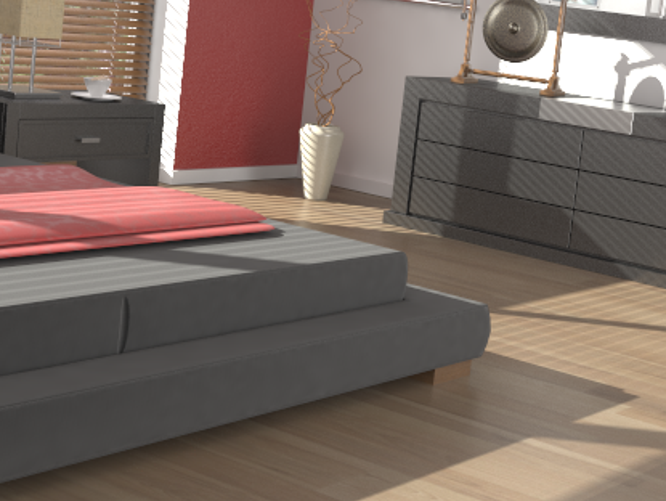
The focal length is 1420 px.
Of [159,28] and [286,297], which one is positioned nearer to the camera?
[286,297]

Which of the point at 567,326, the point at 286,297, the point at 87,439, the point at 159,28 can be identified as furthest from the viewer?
the point at 159,28

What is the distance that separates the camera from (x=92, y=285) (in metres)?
2.90

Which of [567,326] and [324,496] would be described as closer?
[324,496]

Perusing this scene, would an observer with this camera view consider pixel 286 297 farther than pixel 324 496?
Yes

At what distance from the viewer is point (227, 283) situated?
10.1ft

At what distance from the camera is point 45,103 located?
4991 millimetres

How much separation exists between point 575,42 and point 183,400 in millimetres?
3477

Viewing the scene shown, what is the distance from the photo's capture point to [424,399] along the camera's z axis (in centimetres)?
342

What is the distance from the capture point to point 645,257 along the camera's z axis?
5098 mm

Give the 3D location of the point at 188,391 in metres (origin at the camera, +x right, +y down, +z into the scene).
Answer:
(-0.27, 0.27, 2.84)

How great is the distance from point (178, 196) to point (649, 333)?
153 cm

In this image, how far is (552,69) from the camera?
559 centimetres

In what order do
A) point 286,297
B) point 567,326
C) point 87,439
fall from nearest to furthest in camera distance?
point 87,439 < point 286,297 < point 567,326

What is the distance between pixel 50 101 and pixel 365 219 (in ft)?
4.68

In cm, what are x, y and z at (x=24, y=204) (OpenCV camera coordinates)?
(-70, -11, 341)

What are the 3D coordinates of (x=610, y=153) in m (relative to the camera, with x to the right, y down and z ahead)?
(1.02, -0.35, 5.15)

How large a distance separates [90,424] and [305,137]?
361cm

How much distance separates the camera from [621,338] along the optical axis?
4.22 metres

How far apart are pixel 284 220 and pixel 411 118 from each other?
65cm

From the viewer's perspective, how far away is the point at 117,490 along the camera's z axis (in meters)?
2.69

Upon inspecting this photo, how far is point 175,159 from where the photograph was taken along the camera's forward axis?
627 cm

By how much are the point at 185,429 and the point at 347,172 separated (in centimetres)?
391
